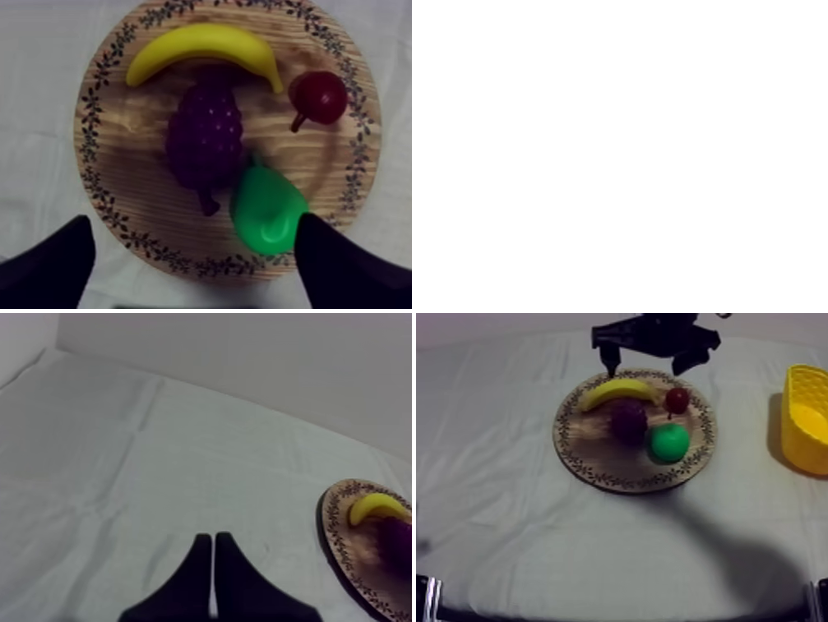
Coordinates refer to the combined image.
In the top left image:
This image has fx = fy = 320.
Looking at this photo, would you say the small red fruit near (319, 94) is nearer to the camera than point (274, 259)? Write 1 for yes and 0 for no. 1
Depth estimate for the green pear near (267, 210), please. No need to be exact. About 24 centimetres
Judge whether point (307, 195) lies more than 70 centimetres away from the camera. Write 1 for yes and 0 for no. 0
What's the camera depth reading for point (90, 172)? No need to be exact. About 31 centimetres
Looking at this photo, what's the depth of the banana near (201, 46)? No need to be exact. About 26 centimetres
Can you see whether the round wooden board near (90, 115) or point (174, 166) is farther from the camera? The round wooden board near (90, 115)
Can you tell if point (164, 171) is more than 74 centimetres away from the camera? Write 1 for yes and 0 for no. 0
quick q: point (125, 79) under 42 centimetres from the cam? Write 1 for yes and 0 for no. 1
